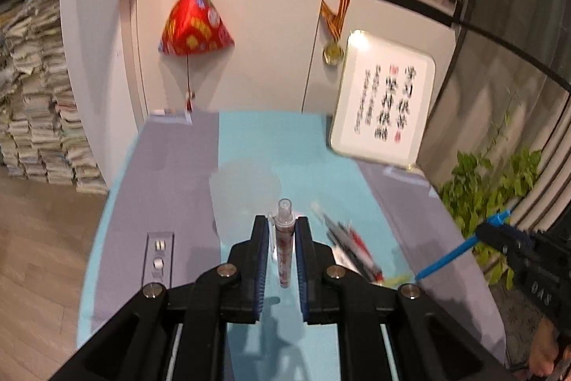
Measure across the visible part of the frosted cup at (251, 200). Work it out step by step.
Actual size ≈ 7.2 cm
Edge pixels: (213, 206), (279, 196)
Size in the image = sqrt((279 - 213)^2 + (206 - 196)^2) = 67 px
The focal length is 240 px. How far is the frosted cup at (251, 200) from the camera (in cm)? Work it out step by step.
Distance = focal length * actual size / size in the image = 240 * 7.2 / 67 = 25.8 cm
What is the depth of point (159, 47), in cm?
55.3
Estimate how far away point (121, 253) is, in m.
0.25
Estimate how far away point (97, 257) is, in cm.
23.2
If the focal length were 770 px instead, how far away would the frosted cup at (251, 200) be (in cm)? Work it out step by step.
Distance = focal length * actual size / size in the image = 770 * 7.2 / 67 = 82.7 cm
